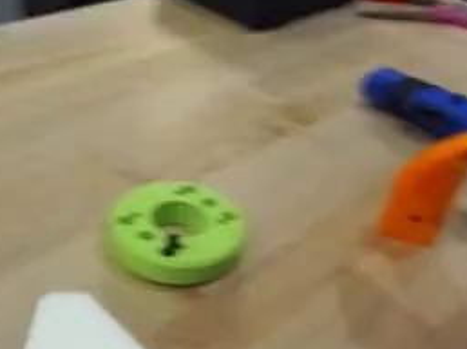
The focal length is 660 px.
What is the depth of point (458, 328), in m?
0.411
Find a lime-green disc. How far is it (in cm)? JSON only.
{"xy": [176, 230], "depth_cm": 44.1}
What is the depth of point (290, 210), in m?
0.485
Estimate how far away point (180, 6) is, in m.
0.775
